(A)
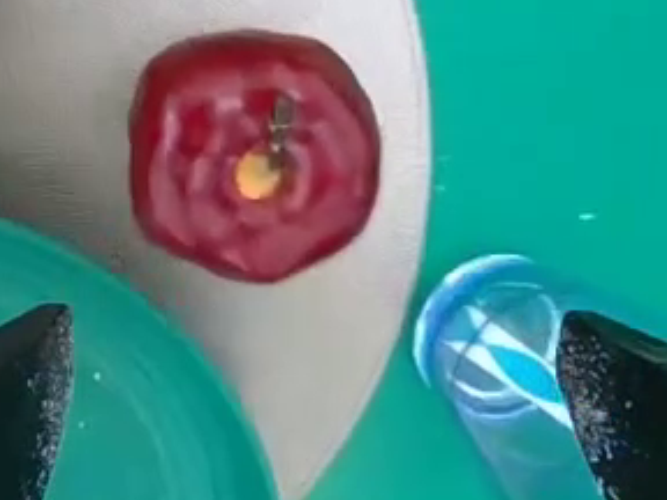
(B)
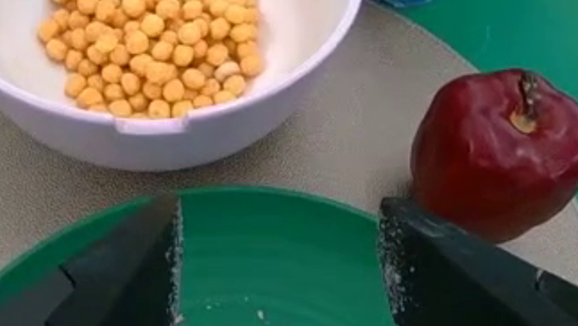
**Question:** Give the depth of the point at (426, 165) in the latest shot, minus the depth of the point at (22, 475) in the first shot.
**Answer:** 17.1 cm

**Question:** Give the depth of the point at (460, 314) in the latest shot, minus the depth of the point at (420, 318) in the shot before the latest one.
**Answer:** -18.1 cm

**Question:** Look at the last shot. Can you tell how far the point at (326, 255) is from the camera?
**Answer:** ~25.6 cm

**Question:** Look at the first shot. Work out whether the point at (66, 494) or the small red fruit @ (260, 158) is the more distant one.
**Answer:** the point at (66, 494)

